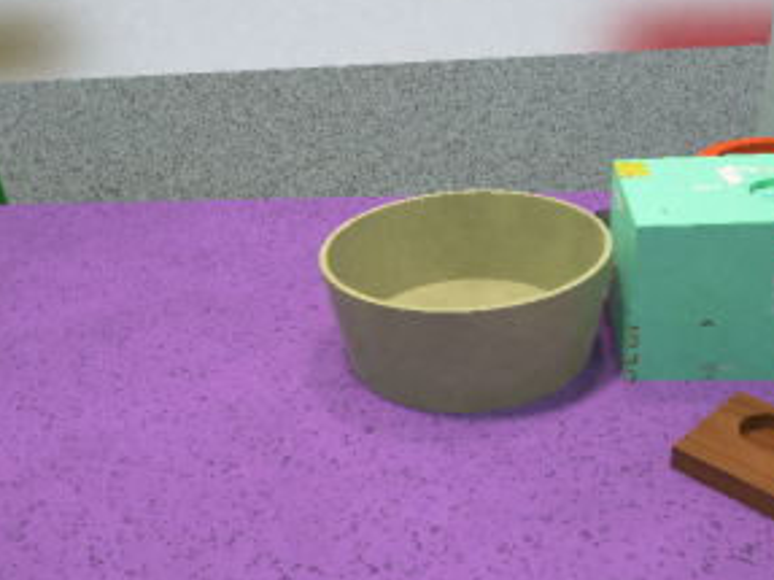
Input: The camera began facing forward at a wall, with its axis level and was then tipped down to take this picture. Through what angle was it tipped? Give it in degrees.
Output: 27
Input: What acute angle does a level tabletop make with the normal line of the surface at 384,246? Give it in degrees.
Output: 7
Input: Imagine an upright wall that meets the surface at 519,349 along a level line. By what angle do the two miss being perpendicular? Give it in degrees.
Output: 82
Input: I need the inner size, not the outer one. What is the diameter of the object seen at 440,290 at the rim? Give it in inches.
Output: 5.0
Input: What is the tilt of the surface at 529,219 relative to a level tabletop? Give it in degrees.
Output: 84
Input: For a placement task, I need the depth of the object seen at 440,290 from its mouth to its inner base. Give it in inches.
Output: 1.9
